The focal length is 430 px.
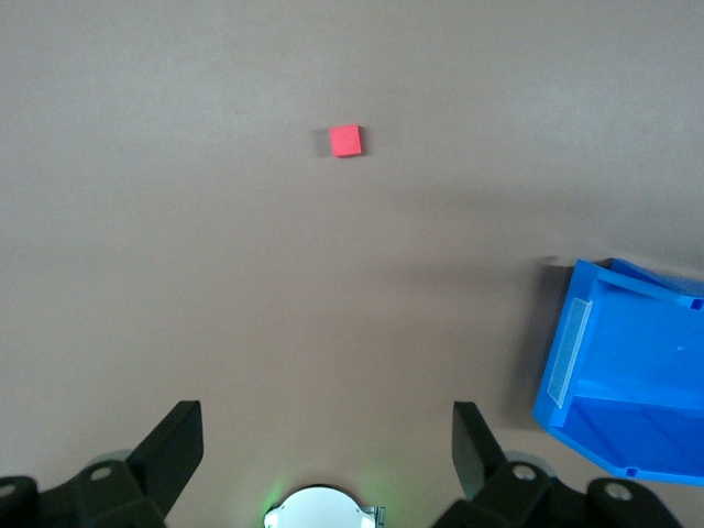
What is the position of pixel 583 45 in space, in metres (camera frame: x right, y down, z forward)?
(0.278, -0.272, 0.515)

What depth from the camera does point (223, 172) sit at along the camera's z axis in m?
0.571

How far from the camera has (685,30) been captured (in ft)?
1.664

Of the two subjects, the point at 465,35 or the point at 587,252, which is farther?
the point at 587,252

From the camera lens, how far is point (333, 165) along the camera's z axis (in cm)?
56.5

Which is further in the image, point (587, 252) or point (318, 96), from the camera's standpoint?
point (587, 252)

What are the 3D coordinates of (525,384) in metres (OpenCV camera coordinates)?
(0.261, 0.178, 0.652)

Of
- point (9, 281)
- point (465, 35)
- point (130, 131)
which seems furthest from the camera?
point (9, 281)

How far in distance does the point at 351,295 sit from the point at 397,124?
0.792 feet

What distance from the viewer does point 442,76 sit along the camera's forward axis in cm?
52.9

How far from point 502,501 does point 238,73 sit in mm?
562

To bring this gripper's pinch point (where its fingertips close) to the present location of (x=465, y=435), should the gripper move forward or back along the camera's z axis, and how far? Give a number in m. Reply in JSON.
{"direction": "back", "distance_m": 0.033}

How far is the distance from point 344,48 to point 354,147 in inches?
4.85

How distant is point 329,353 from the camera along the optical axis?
0.645 m

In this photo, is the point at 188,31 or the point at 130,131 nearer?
the point at 188,31

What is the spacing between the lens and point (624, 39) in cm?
51.2

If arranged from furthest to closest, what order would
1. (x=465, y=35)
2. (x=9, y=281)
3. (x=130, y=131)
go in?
(x=9, y=281) > (x=130, y=131) > (x=465, y=35)

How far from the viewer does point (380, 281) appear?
0.609 m

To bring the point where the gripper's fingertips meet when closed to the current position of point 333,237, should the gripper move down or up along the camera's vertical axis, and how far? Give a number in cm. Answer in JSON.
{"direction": "up", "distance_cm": 10.6}

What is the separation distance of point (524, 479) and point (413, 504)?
2.357ft

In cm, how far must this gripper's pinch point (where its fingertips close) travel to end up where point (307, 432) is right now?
56.5

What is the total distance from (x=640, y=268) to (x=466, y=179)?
25.5 centimetres

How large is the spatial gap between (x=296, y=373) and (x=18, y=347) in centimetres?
43.5

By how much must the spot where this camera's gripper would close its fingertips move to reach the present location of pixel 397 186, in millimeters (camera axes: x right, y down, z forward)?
(67, -172, 406)

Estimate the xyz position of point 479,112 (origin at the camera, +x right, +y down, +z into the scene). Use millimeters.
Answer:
(158, -199, 541)

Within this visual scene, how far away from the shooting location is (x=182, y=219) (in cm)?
59.1

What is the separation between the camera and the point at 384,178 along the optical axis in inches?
22.36
